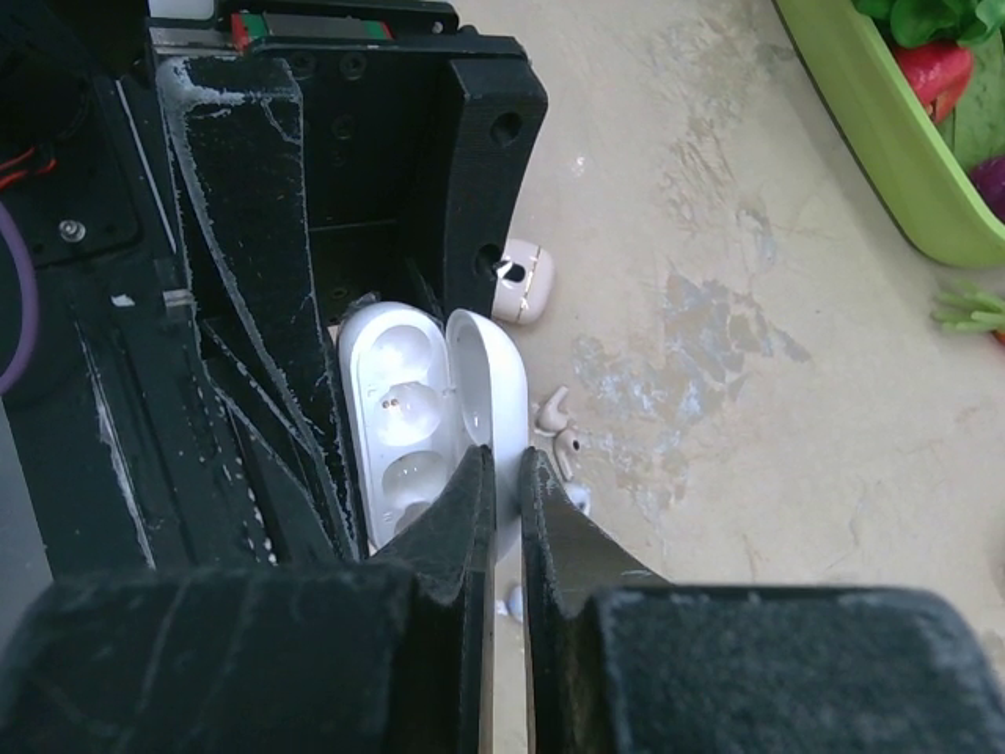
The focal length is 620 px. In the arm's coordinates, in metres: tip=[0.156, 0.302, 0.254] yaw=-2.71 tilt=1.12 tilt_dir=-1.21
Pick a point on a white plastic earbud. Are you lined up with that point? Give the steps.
White plastic earbud: at (567, 440)
Going straight down, the gripper lands at: (453, 506)
Error right in the picture ≈ 0.069 m
Error up in the picture ≈ 0.041 m
Picture right, in the arm's axes = (cos(yaw), sin(yaw)) = (cos(-2.71), sin(-2.71)) = (-0.908, -0.418)
Picture up, in the arm's axes = (-sin(yaw), cos(yaw)) = (0.418, -0.908)
Move = error right * picture right + error up * picture up = 0.069 * (-0.908, -0.418) + 0.041 * (0.418, -0.908) = (-0.046, -0.066) m
Goal = tip + move = (0.156, 0.302) + (-0.046, -0.066) = (0.110, 0.236) m
Length of the move = sqrt((-0.046)^2 + (-0.066)^2) = 0.080 m
Lined up (within 0.02 m)? 0.080 >= 0.02, so no
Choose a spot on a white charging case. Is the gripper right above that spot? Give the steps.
White charging case: at (431, 396)
Going straight down, the gripper lands at: (453, 506)
Error right in the picture ≈ -0.019 m
Error up in the picture ≈ 0.016 m
Picture right, in the arm's axes = (cos(yaw), sin(yaw)) = (cos(-2.71), sin(-2.71)) = (-0.908, -0.418)
Picture up, in the arm's axes = (-sin(yaw), cos(yaw)) = (0.418, -0.908)
Move = error right * picture right + error up * picture up = -0.019 * (-0.908, -0.418) + 0.016 * (0.418, -0.908) = (0.024, -0.007) m
Goal = tip + move = (0.156, 0.302) + (0.024, -0.007) = (0.180, 0.295) m
Length of the move = sqrt(0.024^2 + (-0.007)^2) = 0.025 m
Lined up (within 0.02 m)? 0.025 >= 0.02, so no
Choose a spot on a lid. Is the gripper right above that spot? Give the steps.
Lid: at (487, 365)
Going straight down, the gripper lands at: (453, 506)
Error right in the picture ≈ -0.007 m (as if seen from straight overhead; perspective puts the point's pixel right of the landing spot)
Error up in the picture ≈ 0.021 m
Picture right, in the arm's axes = (cos(yaw), sin(yaw)) = (cos(-2.71), sin(-2.71)) = (-0.908, -0.418)
Picture up, in the arm's axes = (-sin(yaw), cos(yaw)) = (0.418, -0.908)
Move = error right * picture right + error up * picture up = -0.007 * (-0.908, -0.418) + 0.021 * (0.418, -0.908) = (0.015, -0.016) m
Goal = tip + move = (0.156, 0.302) + (0.015, -0.016) = (0.171, 0.286) m
Length of the move = sqrt(0.015^2 + (-0.016)^2) = 0.022 m
Lined up (within 0.02 m)? 0.022 >= 0.02, so no
